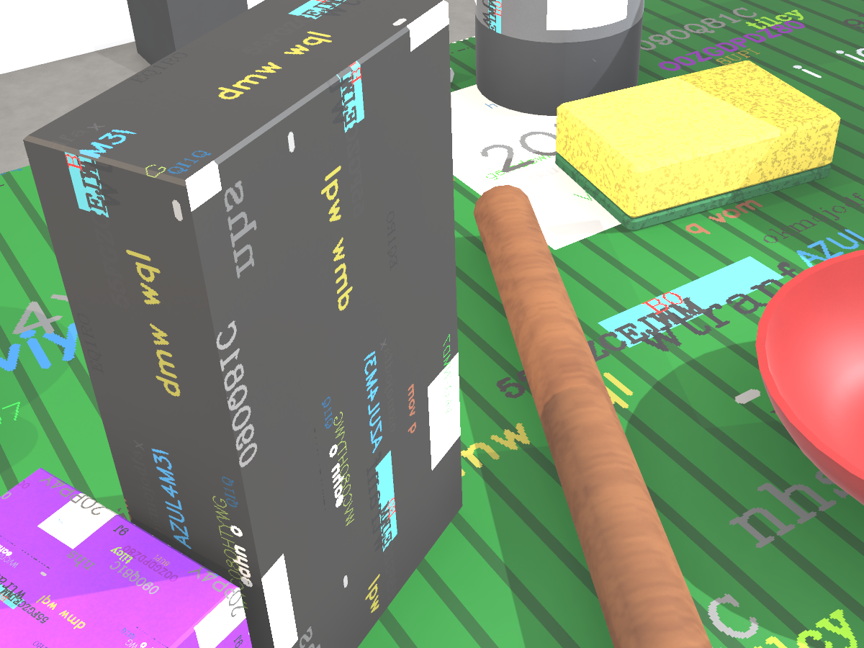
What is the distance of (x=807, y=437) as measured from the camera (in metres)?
0.331

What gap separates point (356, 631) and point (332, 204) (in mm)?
135

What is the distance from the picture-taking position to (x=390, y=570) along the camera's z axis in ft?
1.078

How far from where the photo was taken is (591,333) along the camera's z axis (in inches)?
17.22

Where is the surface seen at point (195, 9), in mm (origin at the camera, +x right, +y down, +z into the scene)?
(-553, -736, 2645)

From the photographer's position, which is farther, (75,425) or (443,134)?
(75,425)

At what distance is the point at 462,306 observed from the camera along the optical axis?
1.491 ft

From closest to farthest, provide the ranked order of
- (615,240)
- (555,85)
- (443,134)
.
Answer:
(443,134) < (615,240) < (555,85)

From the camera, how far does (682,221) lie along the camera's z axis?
0.499 metres

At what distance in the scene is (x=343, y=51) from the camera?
24.3 cm

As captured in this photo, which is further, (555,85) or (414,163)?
(555,85)

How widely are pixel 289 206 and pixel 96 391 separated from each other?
65 millimetres

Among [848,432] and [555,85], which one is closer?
[848,432]

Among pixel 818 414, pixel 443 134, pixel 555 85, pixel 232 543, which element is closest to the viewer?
pixel 232 543

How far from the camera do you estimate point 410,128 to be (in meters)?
0.265

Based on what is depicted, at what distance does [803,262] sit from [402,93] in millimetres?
269

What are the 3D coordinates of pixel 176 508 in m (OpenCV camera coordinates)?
(-0.060, 0.043, 0.265)

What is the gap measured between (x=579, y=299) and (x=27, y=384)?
0.708 feet

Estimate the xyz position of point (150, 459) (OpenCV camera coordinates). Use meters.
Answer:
(-0.064, 0.031, 0.258)

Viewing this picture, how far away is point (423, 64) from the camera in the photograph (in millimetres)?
263

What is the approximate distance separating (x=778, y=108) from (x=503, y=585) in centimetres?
28.3

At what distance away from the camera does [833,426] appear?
381mm

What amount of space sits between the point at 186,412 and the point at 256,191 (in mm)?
53
